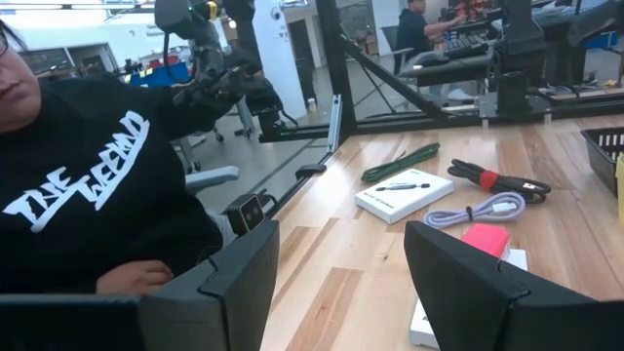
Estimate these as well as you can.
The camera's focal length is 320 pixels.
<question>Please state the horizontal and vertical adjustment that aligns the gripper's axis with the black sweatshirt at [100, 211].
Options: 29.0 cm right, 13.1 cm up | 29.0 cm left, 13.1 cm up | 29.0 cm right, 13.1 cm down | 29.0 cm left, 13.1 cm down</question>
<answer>29.0 cm left, 13.1 cm down</answer>
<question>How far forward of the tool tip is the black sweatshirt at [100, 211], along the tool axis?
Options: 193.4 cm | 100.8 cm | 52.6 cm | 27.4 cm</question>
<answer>27.4 cm</answer>
